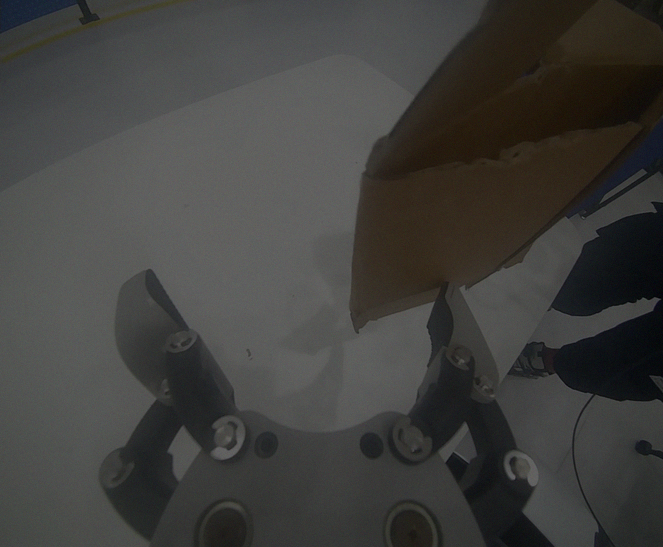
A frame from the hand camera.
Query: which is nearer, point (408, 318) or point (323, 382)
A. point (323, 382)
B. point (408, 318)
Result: A.
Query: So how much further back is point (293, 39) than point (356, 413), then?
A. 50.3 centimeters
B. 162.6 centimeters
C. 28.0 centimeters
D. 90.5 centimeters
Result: B.
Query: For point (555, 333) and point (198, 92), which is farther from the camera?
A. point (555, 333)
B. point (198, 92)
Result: B.
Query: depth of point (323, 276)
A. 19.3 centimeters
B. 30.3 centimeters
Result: B.
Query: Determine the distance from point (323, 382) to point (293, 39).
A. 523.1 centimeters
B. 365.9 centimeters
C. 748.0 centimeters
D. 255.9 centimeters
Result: D.
